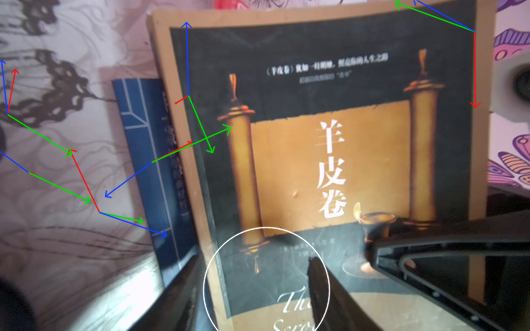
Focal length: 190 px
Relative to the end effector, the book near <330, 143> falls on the right.
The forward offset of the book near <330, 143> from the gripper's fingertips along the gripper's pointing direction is 2.7 cm.
